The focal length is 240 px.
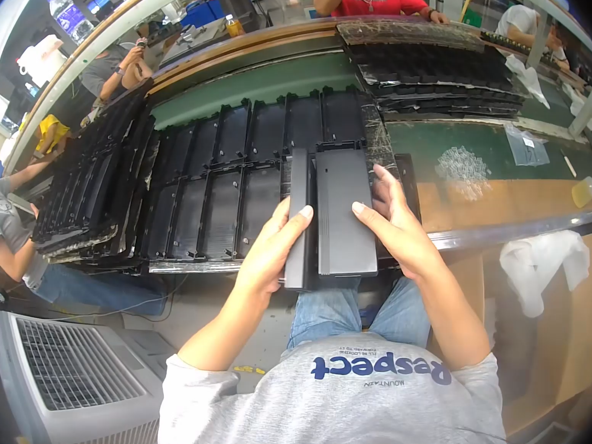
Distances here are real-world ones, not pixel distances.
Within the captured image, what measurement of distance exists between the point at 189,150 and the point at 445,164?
1.822ft

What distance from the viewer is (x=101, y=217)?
29.6cm

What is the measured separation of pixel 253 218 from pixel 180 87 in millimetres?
754

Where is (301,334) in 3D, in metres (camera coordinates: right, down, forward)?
(0.015, 0.277, 0.531)

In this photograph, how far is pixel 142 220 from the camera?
0.41 metres

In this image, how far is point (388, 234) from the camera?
23.0 cm

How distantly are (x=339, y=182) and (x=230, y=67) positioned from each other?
0.71 meters

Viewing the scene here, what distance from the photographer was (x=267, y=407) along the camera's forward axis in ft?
0.57

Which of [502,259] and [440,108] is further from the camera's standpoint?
[440,108]

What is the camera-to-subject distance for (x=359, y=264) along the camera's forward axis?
9.90 inches

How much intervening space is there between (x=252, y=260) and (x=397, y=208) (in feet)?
0.55

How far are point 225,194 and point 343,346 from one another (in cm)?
31.7

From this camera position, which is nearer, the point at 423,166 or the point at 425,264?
the point at 425,264

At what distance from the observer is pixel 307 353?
0.27 meters

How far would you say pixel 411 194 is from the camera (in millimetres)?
373

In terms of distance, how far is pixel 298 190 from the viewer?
0.874 feet

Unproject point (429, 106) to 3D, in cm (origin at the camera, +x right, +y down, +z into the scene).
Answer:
(28.6, -24.5, 39.7)

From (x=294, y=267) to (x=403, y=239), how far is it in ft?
0.38

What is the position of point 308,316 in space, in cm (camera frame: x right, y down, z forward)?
(3.1, 23.0, 54.4)

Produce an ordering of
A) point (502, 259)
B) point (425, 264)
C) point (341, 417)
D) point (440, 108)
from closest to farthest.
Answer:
point (341, 417) → point (425, 264) → point (502, 259) → point (440, 108)

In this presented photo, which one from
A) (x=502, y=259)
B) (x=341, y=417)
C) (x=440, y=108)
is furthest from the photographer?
(x=440, y=108)

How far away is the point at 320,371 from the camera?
0.737 ft
